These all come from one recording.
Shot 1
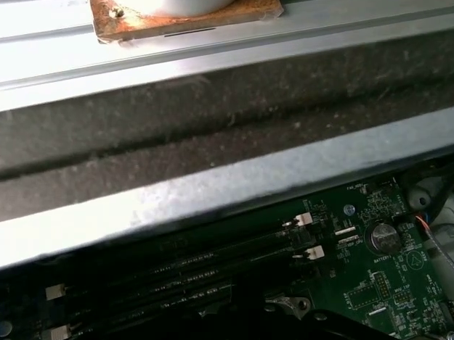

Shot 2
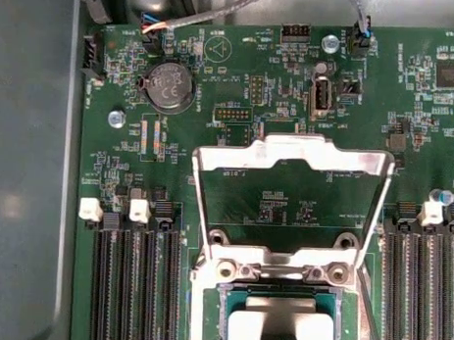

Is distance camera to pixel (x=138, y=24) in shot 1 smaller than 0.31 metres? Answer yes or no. yes
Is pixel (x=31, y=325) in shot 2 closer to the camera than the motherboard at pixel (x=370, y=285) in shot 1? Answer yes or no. yes
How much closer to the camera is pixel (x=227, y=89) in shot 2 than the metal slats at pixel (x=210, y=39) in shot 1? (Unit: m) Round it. 0.07 metres
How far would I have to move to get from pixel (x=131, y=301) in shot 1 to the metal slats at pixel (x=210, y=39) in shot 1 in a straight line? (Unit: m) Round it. 0.21 metres
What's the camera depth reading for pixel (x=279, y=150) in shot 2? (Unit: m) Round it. 0.11 metres
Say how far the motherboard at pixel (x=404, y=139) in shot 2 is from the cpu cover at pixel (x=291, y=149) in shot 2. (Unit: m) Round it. 0.08 metres
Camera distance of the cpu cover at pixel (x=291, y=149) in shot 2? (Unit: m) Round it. 0.11 metres
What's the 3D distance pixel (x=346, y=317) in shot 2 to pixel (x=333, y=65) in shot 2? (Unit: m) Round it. 0.11 metres
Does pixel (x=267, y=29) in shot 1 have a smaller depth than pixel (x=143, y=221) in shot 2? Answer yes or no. no
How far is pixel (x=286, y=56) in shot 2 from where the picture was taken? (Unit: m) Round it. 0.17 metres
